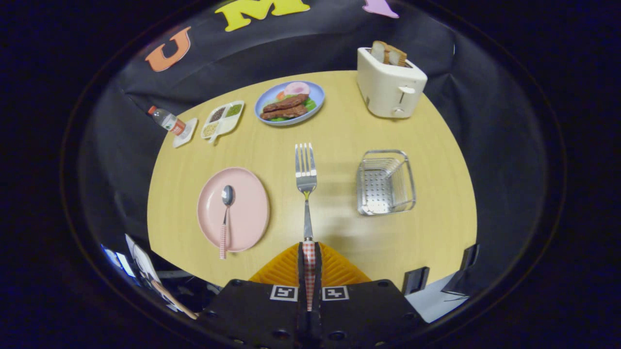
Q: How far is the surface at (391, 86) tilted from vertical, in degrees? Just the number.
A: 5
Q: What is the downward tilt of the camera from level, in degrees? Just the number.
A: 69
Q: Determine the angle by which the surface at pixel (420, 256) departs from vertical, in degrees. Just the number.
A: 90
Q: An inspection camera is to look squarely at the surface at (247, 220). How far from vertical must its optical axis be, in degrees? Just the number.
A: 2
